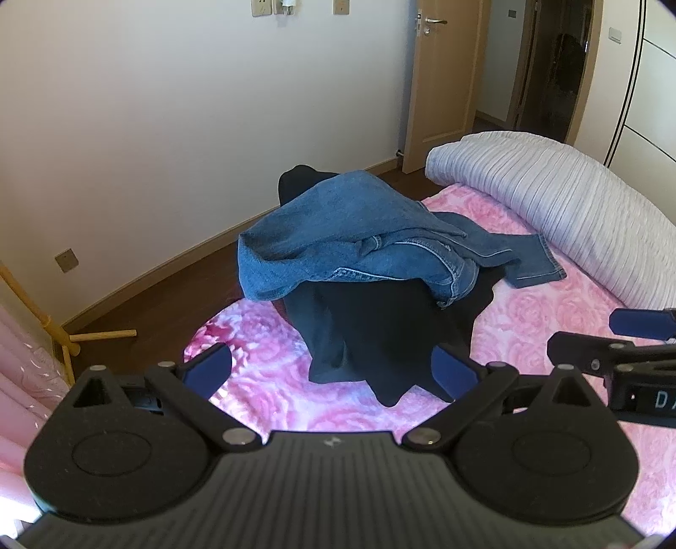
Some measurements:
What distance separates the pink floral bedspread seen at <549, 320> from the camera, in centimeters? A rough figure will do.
I'd estimate 47 centimeters.
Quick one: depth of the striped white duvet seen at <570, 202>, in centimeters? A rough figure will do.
Estimated at 53 centimeters.
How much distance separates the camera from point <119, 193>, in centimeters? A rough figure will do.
Depth: 98 centimeters.
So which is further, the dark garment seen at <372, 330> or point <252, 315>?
Point <252, 315>, I'd say.
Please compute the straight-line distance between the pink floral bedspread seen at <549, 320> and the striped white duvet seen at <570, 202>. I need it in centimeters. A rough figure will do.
About 27 centimeters apart.
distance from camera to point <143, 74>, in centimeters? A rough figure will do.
Looks like 76 centimeters.
